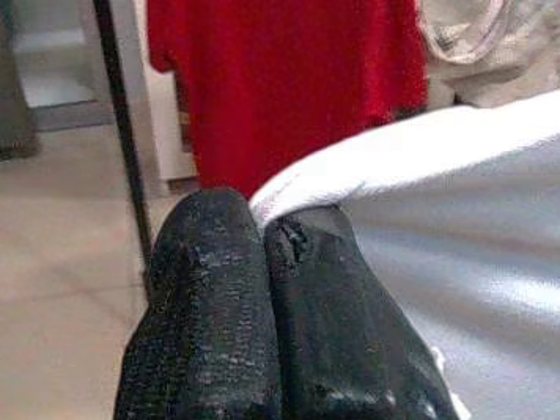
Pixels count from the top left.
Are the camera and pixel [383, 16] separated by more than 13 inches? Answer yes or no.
Yes.
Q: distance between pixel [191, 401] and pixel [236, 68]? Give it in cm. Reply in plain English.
Measured point to point, pixel [191, 401] and pixel [236, 68] are 84.9 centimeters apart.
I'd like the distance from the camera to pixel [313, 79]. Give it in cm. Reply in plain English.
The estimated depth of pixel [313, 79] from the camera is 83.1 centimeters.
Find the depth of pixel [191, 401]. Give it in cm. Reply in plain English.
Pixel [191, 401] lies at roughly 5.6 centimeters from the camera.
